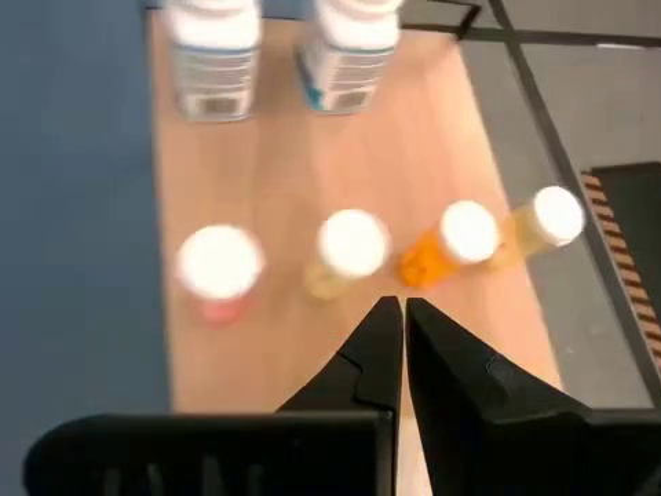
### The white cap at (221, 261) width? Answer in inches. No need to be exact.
1

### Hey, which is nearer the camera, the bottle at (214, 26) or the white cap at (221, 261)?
white cap

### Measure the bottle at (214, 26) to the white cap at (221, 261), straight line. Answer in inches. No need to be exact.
4

